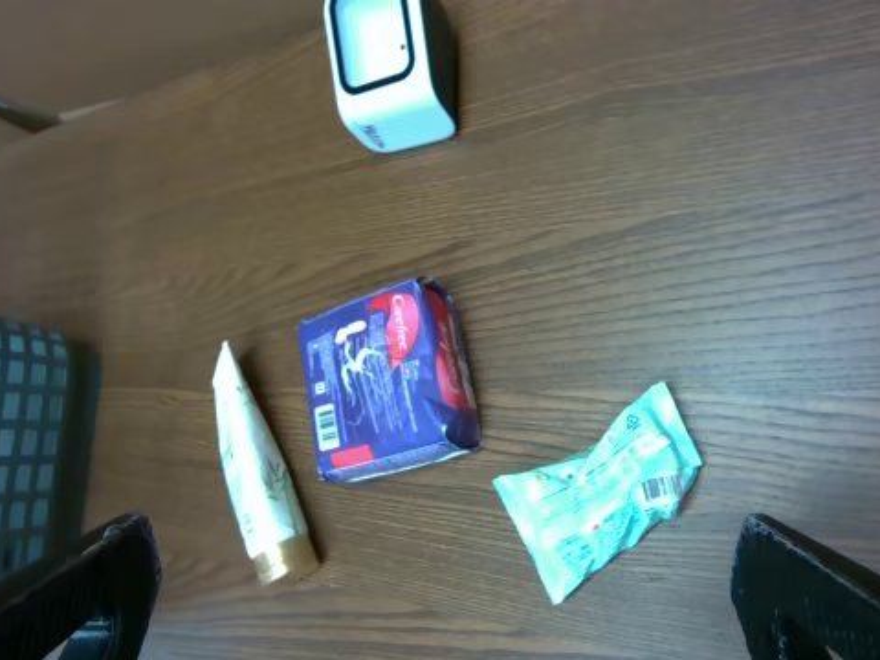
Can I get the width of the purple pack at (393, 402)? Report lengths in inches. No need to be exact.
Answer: ~5 inches
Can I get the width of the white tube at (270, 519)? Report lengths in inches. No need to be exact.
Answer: ~2 inches
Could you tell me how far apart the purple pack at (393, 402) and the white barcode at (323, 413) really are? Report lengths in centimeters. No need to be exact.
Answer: ~7 centimeters
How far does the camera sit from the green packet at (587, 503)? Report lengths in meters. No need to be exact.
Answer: ~0.37 meters
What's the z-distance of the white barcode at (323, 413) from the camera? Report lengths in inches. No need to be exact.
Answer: ~18 inches
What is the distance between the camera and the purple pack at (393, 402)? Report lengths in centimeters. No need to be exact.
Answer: ~42 centimeters
